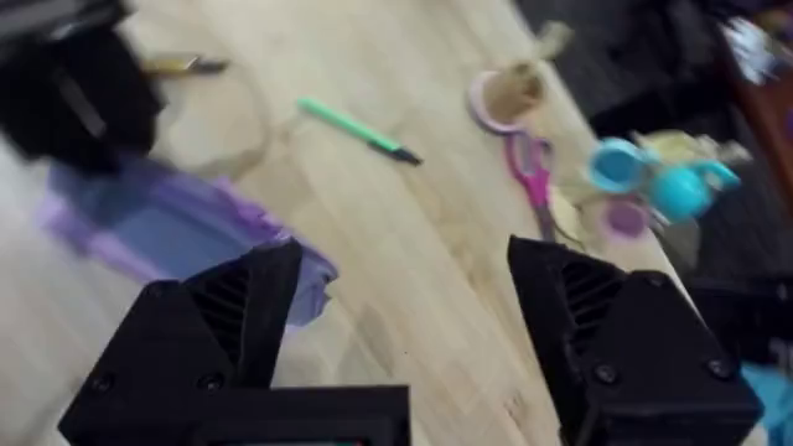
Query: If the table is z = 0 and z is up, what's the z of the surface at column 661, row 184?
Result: 5.9 inches
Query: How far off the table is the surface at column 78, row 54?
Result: 6.0 inches
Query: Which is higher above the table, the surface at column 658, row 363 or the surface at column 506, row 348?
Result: the surface at column 658, row 363
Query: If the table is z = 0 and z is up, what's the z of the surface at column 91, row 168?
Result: 3.3 inches
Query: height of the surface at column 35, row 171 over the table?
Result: 0.0 inches
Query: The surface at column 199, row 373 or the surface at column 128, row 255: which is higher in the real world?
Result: the surface at column 199, row 373
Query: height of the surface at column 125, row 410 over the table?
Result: 13.0 inches
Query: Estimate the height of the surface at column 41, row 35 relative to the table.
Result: 6.7 inches
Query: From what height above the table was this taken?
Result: 16.8 inches
